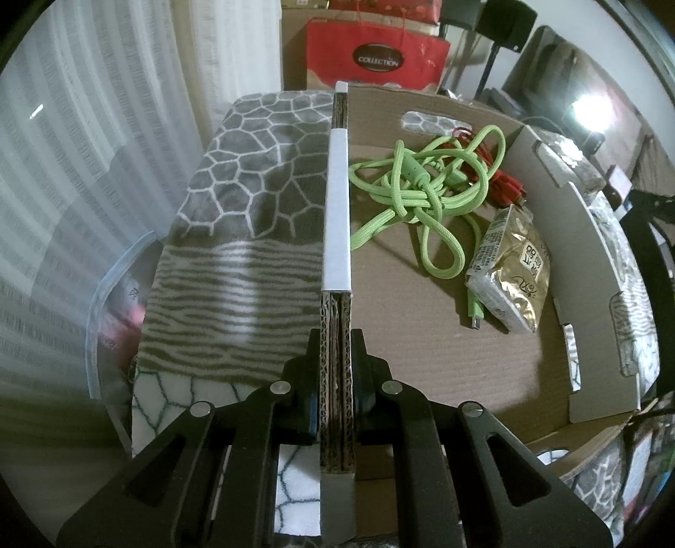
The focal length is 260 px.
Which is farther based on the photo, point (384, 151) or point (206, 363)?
point (384, 151)

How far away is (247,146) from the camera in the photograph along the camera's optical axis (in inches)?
8.17

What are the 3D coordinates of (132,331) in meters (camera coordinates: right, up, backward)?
(-0.352, -0.108, -0.342)

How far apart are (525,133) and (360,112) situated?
165mm

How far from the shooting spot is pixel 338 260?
9.6cm

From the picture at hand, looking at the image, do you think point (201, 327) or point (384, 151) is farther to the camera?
point (384, 151)

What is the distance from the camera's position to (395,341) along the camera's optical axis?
5.42 inches

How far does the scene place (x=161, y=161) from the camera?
31.8 cm

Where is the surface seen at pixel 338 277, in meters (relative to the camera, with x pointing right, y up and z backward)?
(0.001, -0.003, -0.093)

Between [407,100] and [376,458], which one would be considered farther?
[407,100]

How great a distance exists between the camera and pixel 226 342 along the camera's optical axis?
131 mm

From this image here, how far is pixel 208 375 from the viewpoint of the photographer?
122 mm

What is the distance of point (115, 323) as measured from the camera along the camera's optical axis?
31.4 centimetres

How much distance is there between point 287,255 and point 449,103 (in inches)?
7.86

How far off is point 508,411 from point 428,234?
0.130 meters

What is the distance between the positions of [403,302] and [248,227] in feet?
0.365

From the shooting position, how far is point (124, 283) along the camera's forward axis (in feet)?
1.092
